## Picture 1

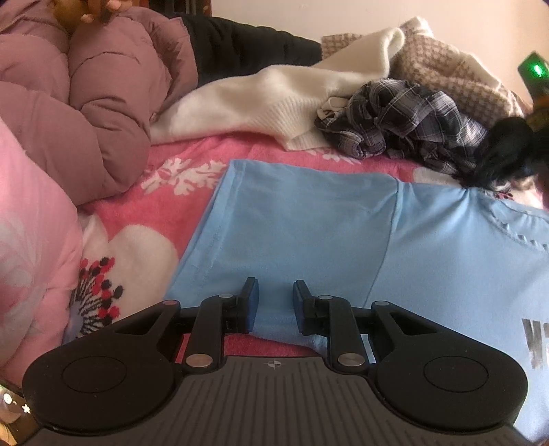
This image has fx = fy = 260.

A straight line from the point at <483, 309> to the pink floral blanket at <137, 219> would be 0.284 metres long.
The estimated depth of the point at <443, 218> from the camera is 0.203 metres.
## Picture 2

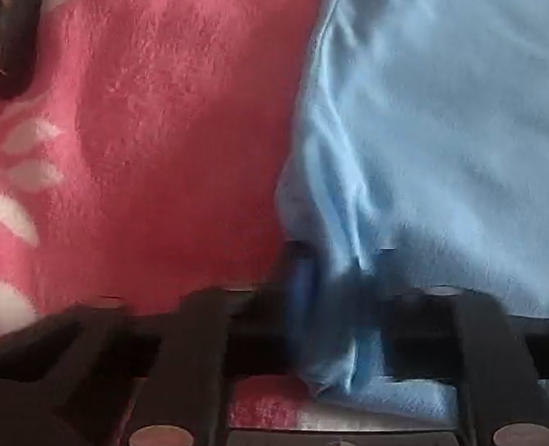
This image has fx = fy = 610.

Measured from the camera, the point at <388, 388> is 0.149 metres away.
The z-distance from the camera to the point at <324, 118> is 0.185 metres.
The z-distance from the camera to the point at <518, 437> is 0.064 metres.
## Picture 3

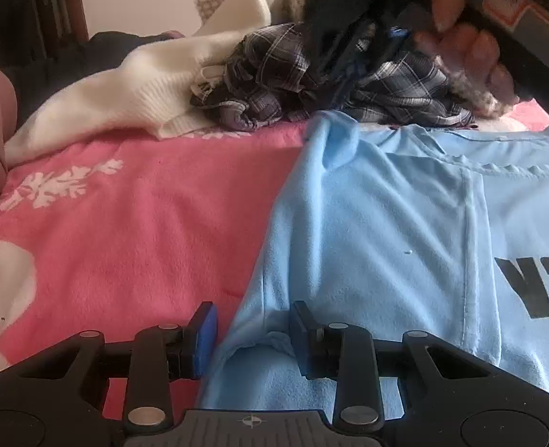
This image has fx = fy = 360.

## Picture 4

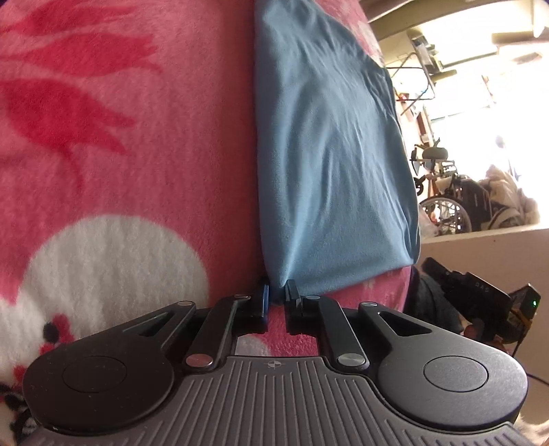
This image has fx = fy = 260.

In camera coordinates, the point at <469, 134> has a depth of 1.911 metres.
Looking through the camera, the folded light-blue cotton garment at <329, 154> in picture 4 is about 0.171 metres away.
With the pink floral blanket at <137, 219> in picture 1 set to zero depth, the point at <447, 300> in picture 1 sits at -0.057 metres.
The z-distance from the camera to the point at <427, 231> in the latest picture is 1.314 metres.
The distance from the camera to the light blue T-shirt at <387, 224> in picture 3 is 0.196 metres.
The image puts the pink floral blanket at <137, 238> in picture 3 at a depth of 0.207 metres.
